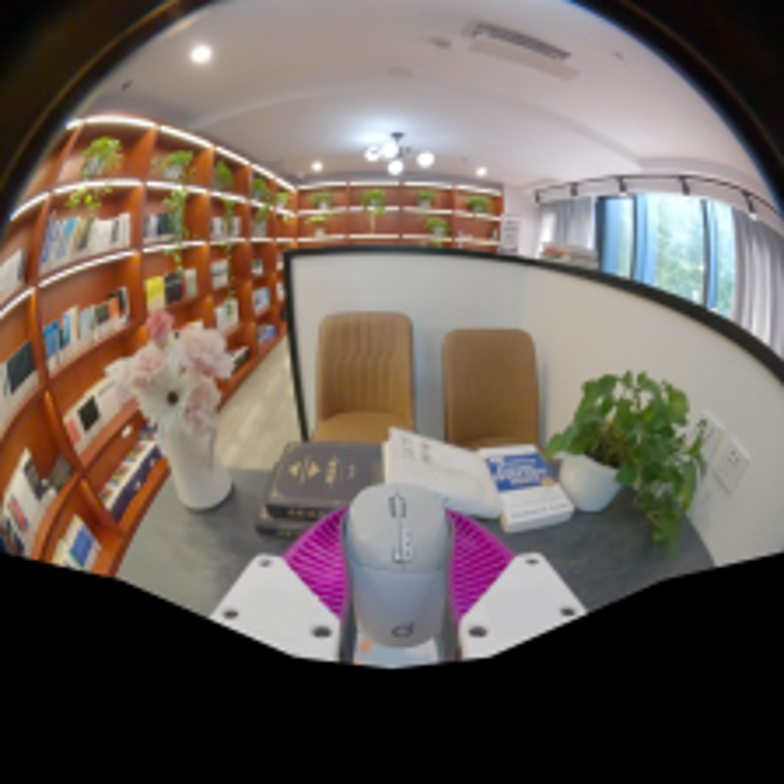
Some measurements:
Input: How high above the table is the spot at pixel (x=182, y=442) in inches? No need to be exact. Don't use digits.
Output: six inches
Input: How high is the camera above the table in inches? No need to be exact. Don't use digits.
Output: seventeen inches
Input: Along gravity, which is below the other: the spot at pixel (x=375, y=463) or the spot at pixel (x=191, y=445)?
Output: the spot at pixel (x=375, y=463)
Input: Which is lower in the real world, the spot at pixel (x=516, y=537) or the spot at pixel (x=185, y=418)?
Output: the spot at pixel (x=516, y=537)
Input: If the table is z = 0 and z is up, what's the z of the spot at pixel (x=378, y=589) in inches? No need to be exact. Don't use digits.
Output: twelve inches
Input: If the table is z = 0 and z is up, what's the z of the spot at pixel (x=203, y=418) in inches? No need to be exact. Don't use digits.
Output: eight inches
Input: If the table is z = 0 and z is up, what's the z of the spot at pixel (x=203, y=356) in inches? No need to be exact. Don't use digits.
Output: twelve inches
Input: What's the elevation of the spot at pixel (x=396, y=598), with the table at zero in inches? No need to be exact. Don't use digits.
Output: twelve inches
